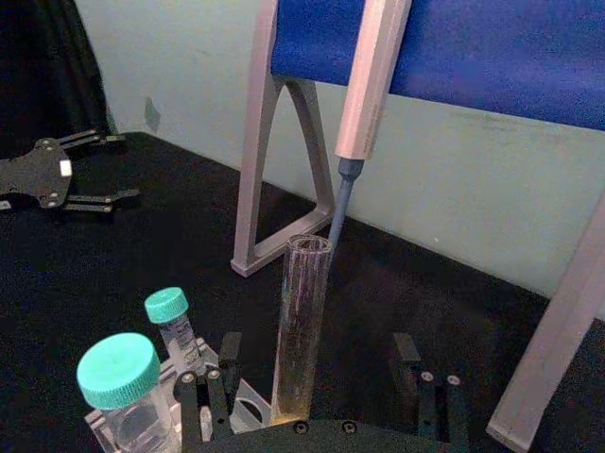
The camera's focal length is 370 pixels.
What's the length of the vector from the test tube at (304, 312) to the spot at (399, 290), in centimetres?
26
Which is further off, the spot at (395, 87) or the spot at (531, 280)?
spot at (531, 280)
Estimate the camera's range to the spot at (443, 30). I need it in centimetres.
23
